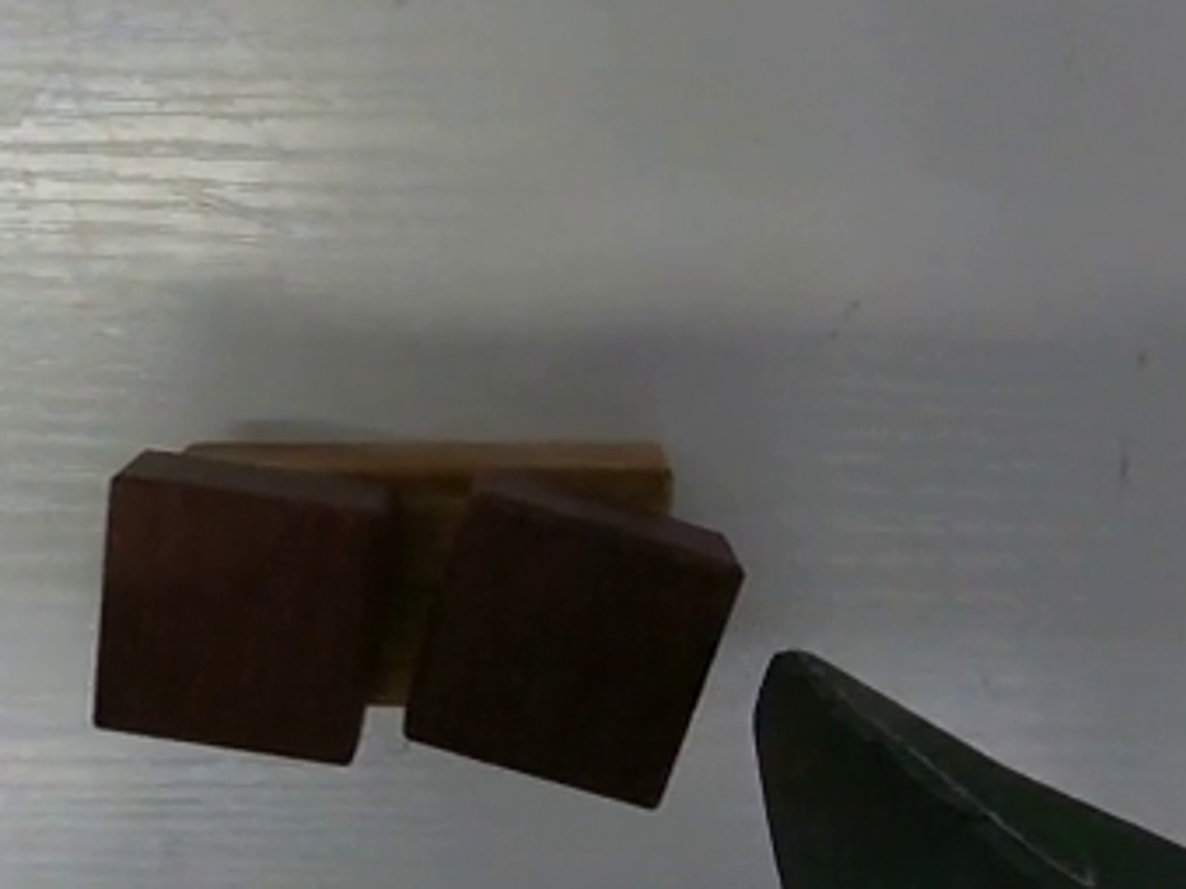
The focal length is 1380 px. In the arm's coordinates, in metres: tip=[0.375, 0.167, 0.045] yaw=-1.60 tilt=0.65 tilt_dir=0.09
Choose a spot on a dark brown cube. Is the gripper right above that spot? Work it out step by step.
Dark brown cube: at (579, 607)
Going straight down, the gripper lands at: (360, 679)
Offset right in the image ≈ 0.024 m
Offset up in the image ≈ 0.009 m
Image right, in the arm's axes = (cos(yaw), sin(yaw)) = (cos(-1.60), sin(-1.60)) = (-0.029, -1.000)
Image up, in the arm's axes = (-sin(yaw), cos(yaw)) = (1.000, -0.029)
Move = offset right × image right + offset up × image up = 0.024 × (-0.029, -1.000) + 0.009 × (1.000, -0.029) = (0.008, -0.024) m
Target = tip + move = (0.375, 0.167) + (0.008, -0.024) = (0.383, 0.143) m
Distance to move = √(0.008² + (-0.024)²) = 0.025 m
Lined up (within 0.02 m)? 0.025 ≥ 0.02, so no
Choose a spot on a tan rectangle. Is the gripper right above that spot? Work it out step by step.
Tan rectangle: at (432, 474)
Going straight down, the gripper lands at: (360, 679)
Offset right in the image ≈ 0.006 m
Offset up in the image ≈ 0.019 m
Image right, in the arm's axes = (cos(yaw), sin(yaw)) = (cos(-1.60), sin(-1.60)) = (-0.029, -1.000)
Image up, in the arm's axes = (-sin(yaw), cos(yaw)) = (1.000, -0.029)
Move = offset right × image right + offset up × image up = 0.006 × (-0.029, -1.000) + 0.019 × (1.000, -0.029) = (0.019, -0.007) m
Target = tip + move = (0.375, 0.167) + (0.019, -0.007) = (0.394, 0.160) m
Distance to move = √(0.019² + (-0.007)²) = 0.02025 m
Lined up (within 0.02 m)? 0.02025 ≥ 0.02, so no
